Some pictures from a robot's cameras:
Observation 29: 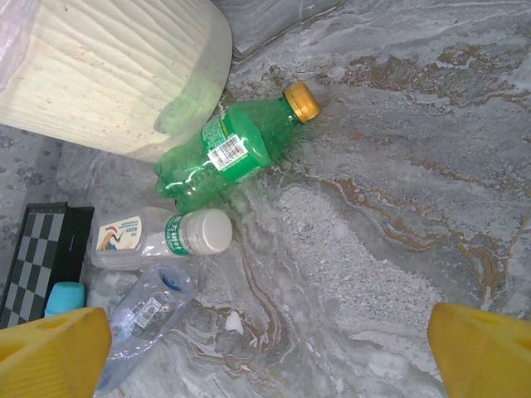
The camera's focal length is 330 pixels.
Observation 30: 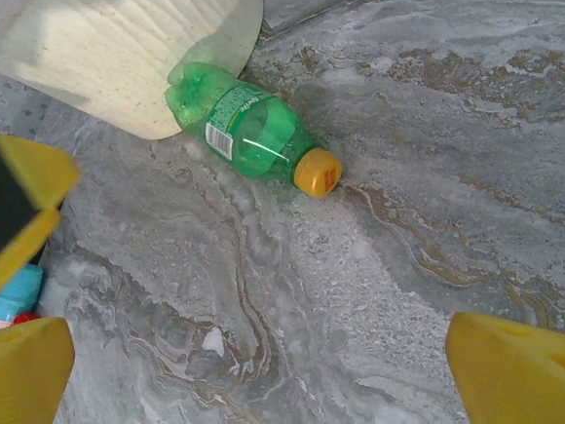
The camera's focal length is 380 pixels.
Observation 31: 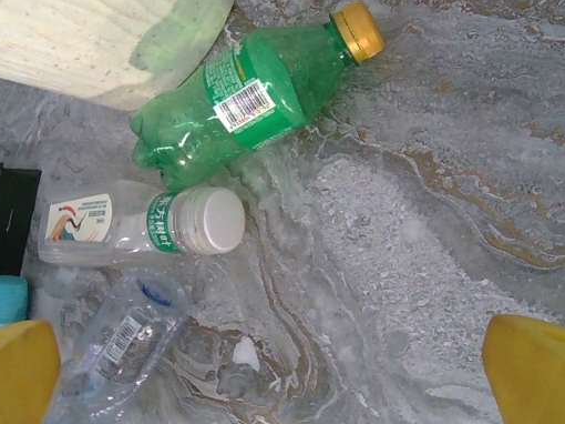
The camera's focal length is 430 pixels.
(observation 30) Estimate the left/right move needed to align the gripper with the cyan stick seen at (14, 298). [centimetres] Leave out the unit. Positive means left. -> 26.9
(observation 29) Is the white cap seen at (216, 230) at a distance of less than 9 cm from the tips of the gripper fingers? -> nope
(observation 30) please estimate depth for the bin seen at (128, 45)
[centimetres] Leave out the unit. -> 29.5
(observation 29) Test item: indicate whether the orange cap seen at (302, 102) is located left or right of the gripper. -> right
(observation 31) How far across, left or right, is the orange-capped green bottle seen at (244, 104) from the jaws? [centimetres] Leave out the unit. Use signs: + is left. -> 1.3
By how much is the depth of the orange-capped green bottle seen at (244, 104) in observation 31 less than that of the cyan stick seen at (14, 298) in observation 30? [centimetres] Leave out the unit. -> 18.7
